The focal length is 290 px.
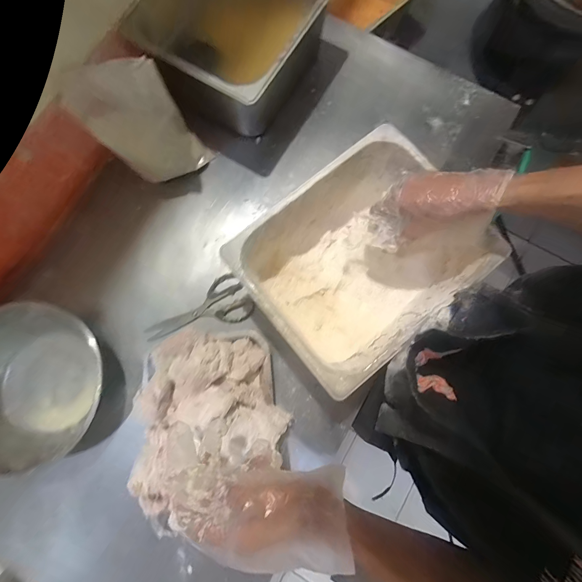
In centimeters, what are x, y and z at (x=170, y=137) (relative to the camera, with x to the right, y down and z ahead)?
(-20.5, -26.0, 49.9)

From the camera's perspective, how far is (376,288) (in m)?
0.53

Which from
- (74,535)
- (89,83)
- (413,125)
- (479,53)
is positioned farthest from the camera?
(479,53)

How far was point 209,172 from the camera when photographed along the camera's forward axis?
585 mm

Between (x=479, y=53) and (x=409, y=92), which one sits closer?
(x=409, y=92)

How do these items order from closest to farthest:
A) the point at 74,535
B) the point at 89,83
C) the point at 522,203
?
the point at 522,203, the point at 89,83, the point at 74,535

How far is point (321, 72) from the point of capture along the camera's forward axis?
63.0 centimetres

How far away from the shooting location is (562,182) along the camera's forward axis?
0.31 m

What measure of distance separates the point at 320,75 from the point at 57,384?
0.79 m

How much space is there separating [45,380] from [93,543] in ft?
0.91

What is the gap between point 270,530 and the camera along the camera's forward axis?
24.0 centimetres

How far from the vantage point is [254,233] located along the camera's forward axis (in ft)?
1.40

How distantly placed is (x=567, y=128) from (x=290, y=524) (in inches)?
53.14

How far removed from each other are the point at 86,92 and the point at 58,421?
1.689ft

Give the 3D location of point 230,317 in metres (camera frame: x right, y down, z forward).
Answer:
(-0.111, 0.048, 0.539)

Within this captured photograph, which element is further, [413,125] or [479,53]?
[479,53]

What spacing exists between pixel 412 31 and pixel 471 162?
624 mm

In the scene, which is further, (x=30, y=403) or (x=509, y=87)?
(x=509, y=87)

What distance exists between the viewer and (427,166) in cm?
43.3

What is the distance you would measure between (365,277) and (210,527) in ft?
1.37

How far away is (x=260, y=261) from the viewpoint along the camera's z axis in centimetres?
53.1

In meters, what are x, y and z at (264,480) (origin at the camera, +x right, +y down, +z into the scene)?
(-0.023, 0.163, 0.253)

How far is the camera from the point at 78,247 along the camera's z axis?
1.896 feet
